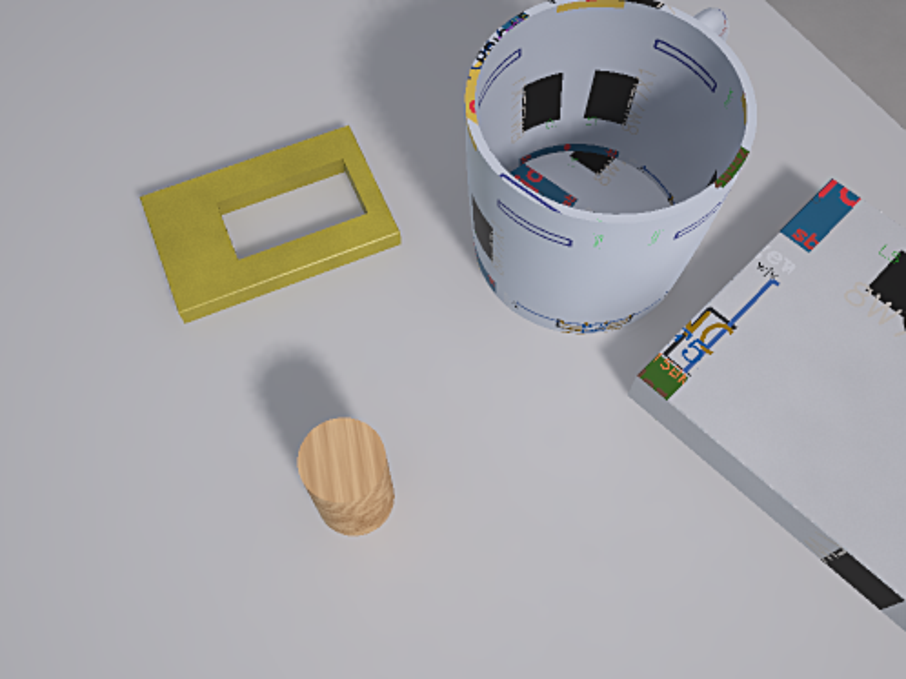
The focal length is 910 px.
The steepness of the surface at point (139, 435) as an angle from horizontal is 0°.
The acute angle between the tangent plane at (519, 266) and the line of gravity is 3°.
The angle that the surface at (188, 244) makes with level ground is 0°.
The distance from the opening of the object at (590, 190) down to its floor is 0.08 meters.
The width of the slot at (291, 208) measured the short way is 0.03 meters.
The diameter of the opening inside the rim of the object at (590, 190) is 0.09 meters.
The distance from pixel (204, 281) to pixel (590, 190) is 0.16 meters.
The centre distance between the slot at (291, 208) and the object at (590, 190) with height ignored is 0.11 meters.
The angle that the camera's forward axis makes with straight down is 26°.
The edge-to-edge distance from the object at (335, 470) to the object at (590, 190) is 0.08 meters.
